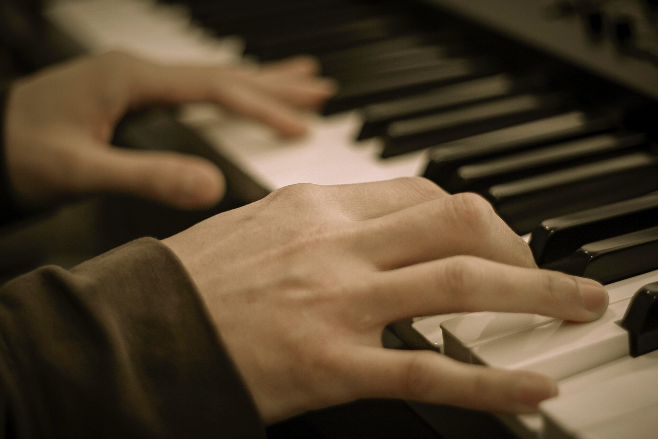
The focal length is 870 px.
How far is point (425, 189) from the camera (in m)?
0.310
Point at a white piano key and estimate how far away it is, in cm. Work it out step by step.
Location: (559, 345)
Endpoints: (474, 360), (626, 335)
Span in pixels = sqrt((626 - 474)**2 + (360 - 335)**2) = 154 px
Actual span ~ 4.7 cm
Depth = focal length * actual span / span in pixels = 870 * 4.7 / 154 = 26.6 cm
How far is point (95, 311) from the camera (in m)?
0.272
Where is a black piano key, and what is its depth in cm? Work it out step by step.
Location: (543, 161)
Endpoints: (444, 187), (645, 137)
Span in pixels = sqrt((645 - 444)**2 + (187 - 137)**2) = 207 px
Actual span ~ 8.5 cm
Depth = focal length * actual span / span in pixels = 870 * 8.5 / 207 = 35.7 cm
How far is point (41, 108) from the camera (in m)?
0.458
